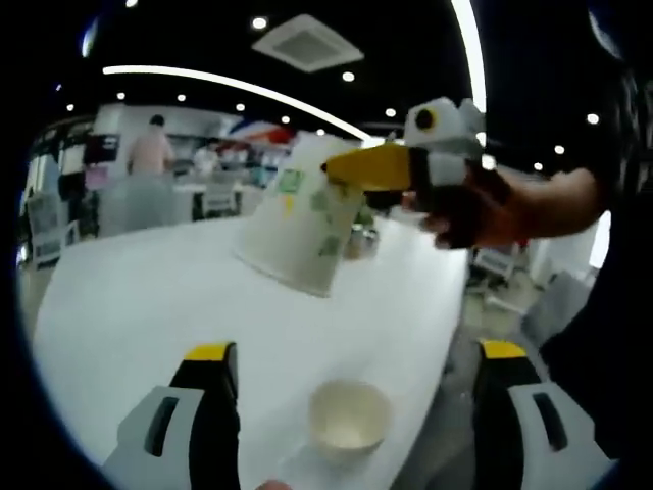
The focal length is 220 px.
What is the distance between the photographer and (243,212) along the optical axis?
275.8 centimetres

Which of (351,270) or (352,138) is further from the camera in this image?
(352,138)

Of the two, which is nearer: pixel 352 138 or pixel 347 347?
pixel 347 347

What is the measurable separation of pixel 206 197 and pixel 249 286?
252.5 cm

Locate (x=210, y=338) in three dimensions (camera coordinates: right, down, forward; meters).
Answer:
(-0.241, 0.152, 0.302)

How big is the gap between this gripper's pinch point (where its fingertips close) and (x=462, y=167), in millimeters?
137

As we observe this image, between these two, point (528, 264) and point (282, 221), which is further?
point (528, 264)

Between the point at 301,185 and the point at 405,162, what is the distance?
0.198 feet

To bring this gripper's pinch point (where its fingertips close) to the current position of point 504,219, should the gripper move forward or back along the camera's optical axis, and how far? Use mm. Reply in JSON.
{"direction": "forward", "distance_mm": 57}

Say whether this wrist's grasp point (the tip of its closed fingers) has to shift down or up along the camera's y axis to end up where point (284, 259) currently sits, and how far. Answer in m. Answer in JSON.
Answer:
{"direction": "up", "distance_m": 0.046}

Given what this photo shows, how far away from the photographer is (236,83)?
231.8 centimetres

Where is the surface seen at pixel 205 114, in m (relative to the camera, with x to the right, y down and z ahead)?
(-3.257, -3.110, 3.402)

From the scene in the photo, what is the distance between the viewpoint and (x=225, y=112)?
3770 mm

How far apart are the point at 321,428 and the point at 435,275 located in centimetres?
78.2

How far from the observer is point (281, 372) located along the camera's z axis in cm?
28.4

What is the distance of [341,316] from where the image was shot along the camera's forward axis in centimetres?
45.9

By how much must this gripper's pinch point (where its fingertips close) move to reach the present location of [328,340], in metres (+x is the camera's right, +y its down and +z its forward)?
(-0.035, 0.115, 0.255)

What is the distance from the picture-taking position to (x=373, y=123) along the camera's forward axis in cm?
467.5

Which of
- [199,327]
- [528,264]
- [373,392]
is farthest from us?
[528,264]

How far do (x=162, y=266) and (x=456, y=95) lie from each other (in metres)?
4.079

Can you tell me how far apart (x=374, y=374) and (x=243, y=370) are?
210 mm

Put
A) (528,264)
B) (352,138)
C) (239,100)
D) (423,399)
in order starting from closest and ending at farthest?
(423,399) → (528,264) → (239,100) → (352,138)

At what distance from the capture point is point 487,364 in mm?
70

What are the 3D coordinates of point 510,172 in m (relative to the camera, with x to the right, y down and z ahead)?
(3.865, -1.891, 3.854)

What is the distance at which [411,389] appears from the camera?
0.287 m

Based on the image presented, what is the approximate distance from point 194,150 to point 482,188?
530.7cm

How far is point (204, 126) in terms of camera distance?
11.456 feet
